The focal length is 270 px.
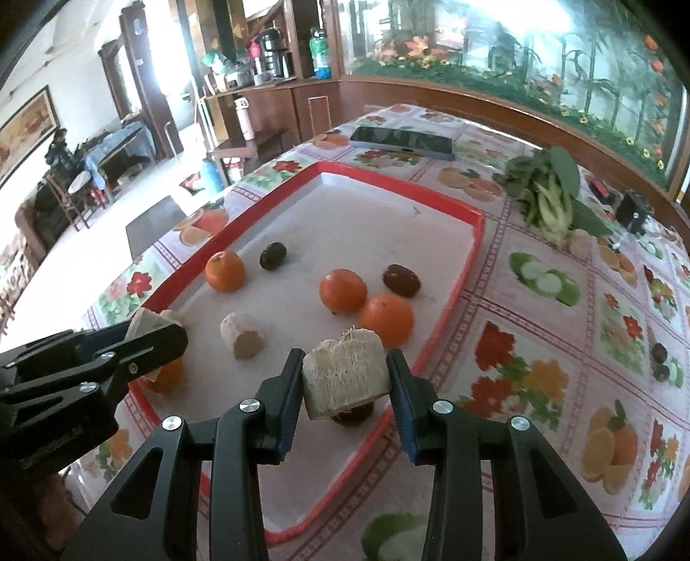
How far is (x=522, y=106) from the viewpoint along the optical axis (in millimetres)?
722

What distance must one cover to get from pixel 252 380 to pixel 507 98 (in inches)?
50.71

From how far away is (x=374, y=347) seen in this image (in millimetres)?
102

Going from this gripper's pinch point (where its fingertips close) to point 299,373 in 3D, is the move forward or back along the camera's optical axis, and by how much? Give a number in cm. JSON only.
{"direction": "back", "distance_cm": 3.0}

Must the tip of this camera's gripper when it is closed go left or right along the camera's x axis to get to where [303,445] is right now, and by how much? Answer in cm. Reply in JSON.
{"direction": "left", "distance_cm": 2.5}

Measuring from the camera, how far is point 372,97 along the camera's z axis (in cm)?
104.8

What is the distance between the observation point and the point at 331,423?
0.485 ft

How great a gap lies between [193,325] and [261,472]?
0.430ft

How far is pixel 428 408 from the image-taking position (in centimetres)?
7.7

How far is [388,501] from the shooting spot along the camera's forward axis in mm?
117

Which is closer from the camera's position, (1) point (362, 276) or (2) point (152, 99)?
(1) point (362, 276)

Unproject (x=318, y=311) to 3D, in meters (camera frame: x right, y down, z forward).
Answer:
(-0.018, 0.018, 0.198)

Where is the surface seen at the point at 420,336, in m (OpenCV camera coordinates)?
(0.055, 0.034, 0.179)

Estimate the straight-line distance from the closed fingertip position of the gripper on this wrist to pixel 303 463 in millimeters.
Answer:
73

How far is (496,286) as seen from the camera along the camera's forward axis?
0.200 metres

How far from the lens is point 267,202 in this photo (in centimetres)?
26.0

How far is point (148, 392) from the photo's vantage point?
16.0 cm

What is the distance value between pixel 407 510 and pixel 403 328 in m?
0.117

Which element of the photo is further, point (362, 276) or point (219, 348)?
point (362, 276)

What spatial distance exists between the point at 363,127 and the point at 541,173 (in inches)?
11.84

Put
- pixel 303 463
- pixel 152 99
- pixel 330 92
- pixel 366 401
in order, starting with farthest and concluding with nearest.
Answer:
pixel 152 99
pixel 330 92
pixel 303 463
pixel 366 401

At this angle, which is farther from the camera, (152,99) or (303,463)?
(152,99)

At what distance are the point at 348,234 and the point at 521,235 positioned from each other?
0.188 metres

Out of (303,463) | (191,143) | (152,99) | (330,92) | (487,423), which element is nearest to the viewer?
(487,423)

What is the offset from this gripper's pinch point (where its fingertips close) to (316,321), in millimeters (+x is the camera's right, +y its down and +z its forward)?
(-20, -12, 64)

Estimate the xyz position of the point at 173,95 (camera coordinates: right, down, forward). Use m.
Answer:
(-2.623, -2.974, 2.645)

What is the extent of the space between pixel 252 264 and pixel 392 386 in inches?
7.15
